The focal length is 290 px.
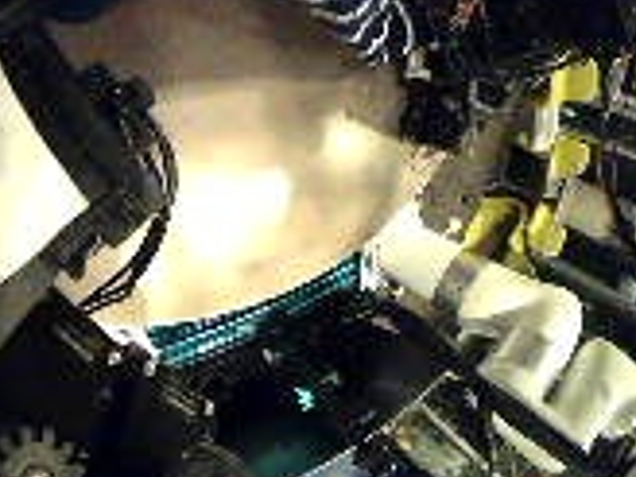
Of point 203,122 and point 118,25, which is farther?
point 203,122

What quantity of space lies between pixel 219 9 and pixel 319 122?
12.3cm

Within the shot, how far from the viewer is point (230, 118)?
0.188 meters

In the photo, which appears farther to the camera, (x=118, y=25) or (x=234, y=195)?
(x=234, y=195)

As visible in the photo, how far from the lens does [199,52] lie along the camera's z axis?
0.152 meters

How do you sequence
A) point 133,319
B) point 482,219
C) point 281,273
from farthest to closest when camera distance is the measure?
point 482,219 > point 281,273 > point 133,319

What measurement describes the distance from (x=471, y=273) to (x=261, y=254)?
0.280 meters

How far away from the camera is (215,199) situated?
211mm

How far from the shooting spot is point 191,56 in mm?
150

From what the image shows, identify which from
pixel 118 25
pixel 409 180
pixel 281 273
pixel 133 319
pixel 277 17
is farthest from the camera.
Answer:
pixel 409 180

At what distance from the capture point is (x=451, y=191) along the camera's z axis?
2135 mm

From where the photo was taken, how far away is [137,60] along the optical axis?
130 mm

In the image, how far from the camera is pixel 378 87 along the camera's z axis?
0.867 feet

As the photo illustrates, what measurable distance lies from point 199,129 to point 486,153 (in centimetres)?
266.8

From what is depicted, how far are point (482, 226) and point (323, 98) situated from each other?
9.490 feet

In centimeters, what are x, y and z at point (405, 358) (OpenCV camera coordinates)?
(14.1, 18.6, 46.1)

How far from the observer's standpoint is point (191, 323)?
0.341 m

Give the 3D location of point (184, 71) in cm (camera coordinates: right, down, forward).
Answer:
(-8.0, -10.5, 15.2)

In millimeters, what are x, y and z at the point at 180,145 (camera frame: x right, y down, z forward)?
(-90, -61, 175)

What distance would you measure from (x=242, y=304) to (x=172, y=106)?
0.197 m

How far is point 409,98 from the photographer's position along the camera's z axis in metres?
0.293

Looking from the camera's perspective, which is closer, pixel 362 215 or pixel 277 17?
pixel 277 17

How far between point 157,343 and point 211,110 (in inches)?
11.40
